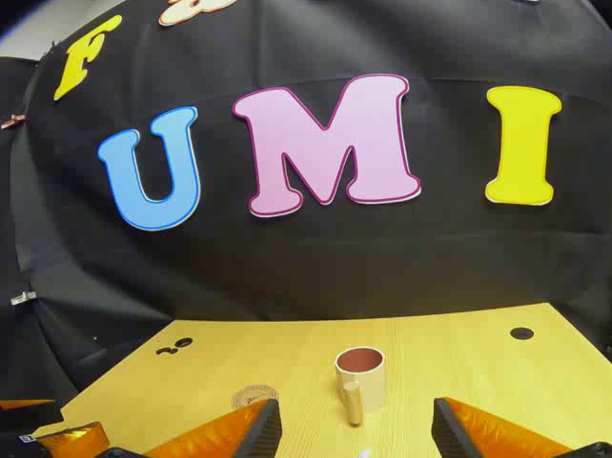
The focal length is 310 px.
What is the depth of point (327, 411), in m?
0.442
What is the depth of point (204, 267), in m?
0.691
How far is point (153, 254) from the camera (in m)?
0.675
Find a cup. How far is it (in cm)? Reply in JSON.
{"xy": [361, 361], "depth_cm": 46.7}
